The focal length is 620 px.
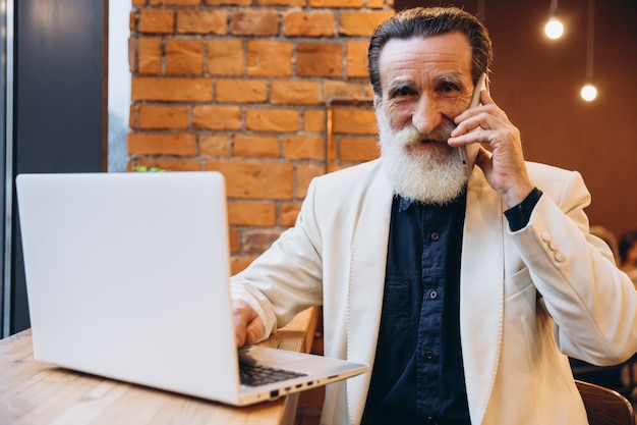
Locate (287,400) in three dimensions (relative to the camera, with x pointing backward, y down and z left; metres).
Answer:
(-0.87, 0.26, 0.04)

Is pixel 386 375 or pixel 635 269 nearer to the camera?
pixel 386 375

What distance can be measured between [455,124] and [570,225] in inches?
12.5

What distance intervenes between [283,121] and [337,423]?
127 cm

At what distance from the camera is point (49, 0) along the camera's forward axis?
6.57 ft

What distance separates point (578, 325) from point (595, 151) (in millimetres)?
2728

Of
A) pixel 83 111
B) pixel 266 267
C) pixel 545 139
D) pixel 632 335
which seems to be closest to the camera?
pixel 632 335

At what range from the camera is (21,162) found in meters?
1.97

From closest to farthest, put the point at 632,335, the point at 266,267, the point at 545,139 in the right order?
the point at 632,335 < the point at 266,267 < the point at 545,139

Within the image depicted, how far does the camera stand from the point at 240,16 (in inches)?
89.0

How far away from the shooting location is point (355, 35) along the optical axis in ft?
7.33

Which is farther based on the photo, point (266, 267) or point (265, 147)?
point (265, 147)

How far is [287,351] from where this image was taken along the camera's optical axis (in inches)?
41.5

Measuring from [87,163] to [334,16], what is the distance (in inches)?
39.7

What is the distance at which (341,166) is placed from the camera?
2.27m

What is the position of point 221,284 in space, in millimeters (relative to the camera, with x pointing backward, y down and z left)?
(-720, 83, 112)

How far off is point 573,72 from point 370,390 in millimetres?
2810

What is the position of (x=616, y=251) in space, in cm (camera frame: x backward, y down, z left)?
(-352, 22, -168)

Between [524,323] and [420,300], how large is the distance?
204 millimetres

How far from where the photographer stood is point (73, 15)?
2092 mm

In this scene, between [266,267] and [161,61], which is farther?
[161,61]

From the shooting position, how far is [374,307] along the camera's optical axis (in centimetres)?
125

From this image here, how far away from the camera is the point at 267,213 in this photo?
2.27 meters
